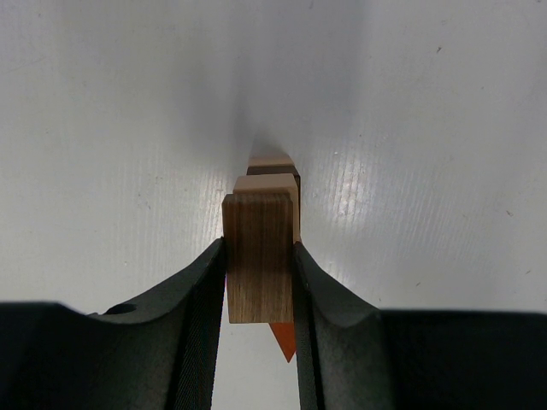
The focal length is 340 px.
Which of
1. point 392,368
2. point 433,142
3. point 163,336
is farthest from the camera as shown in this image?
point 433,142

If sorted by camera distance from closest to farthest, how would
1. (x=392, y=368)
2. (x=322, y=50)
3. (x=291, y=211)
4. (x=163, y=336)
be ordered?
(x=392, y=368) < (x=163, y=336) < (x=291, y=211) < (x=322, y=50)

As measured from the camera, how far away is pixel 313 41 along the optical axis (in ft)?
0.708

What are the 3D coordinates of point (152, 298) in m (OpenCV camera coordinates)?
(-0.030, 0.023, 0.084)

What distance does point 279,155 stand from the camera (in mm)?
237

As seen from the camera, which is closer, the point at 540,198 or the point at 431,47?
the point at 431,47

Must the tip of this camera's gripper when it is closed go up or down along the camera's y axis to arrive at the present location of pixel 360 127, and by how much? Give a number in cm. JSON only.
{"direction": "up", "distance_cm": 7.3}

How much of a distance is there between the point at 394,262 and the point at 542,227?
0.393 feet

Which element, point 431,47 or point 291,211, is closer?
point 291,211

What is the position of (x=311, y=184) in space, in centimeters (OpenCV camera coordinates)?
(2.9, -1.6, 24.5)

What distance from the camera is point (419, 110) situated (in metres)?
0.231

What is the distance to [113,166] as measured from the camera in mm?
235

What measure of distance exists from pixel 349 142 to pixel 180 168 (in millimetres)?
121

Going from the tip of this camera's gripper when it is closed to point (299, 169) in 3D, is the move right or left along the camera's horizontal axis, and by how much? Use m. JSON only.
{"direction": "right", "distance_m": 0.026}

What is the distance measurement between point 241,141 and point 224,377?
0.681ft

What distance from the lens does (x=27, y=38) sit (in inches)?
8.23

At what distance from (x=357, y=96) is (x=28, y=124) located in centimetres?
22.4

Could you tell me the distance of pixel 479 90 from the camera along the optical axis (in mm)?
229

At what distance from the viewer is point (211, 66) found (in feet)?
0.715

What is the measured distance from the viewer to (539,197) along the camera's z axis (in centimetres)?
25.4

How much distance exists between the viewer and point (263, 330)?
11.07 inches

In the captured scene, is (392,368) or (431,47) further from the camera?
(431,47)

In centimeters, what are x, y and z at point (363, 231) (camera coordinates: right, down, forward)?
(7.0, 1.8, 25.7)

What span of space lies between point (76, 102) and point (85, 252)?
0.110 metres

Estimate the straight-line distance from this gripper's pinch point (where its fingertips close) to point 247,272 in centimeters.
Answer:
1.2

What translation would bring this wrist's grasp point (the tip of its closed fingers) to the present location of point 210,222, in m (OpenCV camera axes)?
(-0.040, -0.006, 0.101)

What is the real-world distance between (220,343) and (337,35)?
9.94 inches
